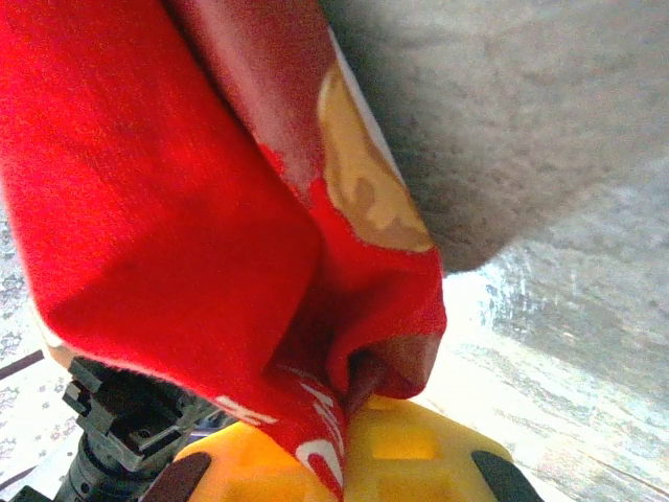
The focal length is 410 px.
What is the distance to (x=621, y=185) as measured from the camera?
0.04m

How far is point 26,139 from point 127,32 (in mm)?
17

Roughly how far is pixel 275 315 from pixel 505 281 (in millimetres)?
39

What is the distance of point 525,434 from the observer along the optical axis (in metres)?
0.13

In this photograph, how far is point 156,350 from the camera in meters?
0.05

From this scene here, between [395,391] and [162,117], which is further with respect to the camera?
[395,391]

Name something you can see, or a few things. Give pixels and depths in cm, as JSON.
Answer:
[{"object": "red t-shirt", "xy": [157, 209], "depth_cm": 5.2}]

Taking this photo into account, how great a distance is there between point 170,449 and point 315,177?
236 millimetres

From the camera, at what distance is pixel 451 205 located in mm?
62

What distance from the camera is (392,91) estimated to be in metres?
0.05

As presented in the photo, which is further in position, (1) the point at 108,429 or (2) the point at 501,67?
(1) the point at 108,429

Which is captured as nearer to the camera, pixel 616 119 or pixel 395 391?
pixel 616 119

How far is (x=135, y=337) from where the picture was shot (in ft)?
0.18

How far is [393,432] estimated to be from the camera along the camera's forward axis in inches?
2.81

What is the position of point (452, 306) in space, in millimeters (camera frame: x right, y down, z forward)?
(25, 12, 89)

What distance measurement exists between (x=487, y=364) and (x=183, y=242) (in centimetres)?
8.1

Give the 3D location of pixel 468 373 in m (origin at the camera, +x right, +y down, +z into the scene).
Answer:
(0.038, 0.035, 0.116)

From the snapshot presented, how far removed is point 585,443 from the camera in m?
0.10
